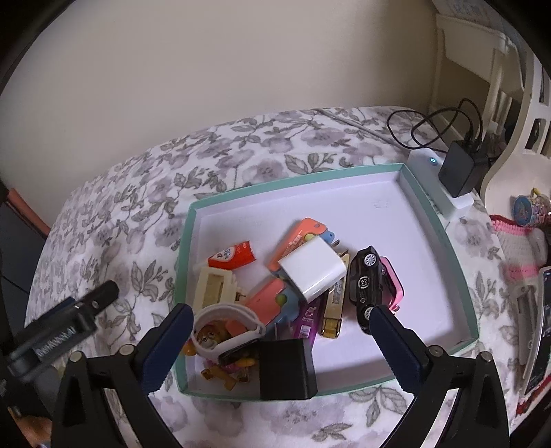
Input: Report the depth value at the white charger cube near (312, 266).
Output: Looks like 166 millimetres.
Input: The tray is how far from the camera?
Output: Approximately 239 millimetres.
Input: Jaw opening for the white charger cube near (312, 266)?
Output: Close to 43 millimetres.
